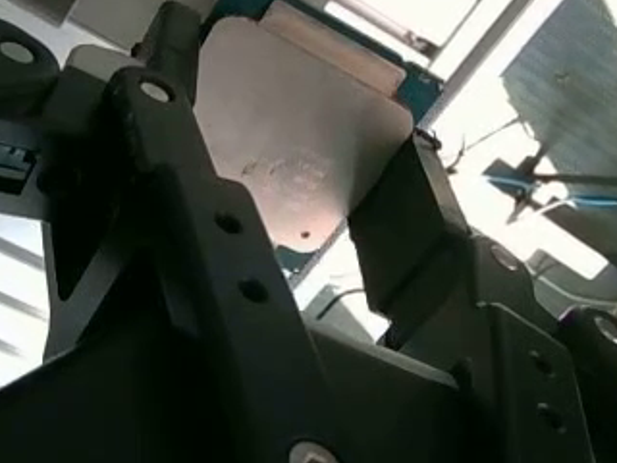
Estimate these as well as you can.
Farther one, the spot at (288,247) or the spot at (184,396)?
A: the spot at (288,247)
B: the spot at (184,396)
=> A
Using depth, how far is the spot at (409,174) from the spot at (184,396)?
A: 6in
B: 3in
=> B
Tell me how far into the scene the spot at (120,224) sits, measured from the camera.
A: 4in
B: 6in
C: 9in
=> A
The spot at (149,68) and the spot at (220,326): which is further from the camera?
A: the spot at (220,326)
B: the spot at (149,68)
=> B
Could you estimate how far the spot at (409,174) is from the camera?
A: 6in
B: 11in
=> A
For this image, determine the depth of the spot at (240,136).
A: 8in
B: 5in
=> B
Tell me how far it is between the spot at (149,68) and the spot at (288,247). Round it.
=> 2in
